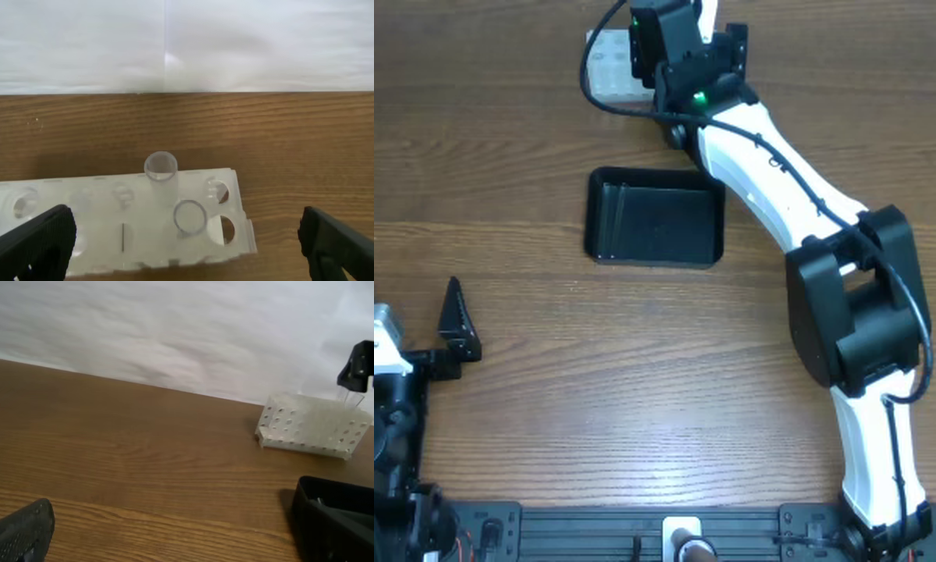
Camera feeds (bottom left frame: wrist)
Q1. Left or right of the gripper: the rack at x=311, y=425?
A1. right

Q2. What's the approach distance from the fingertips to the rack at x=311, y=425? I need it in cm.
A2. 35.3 centimetres

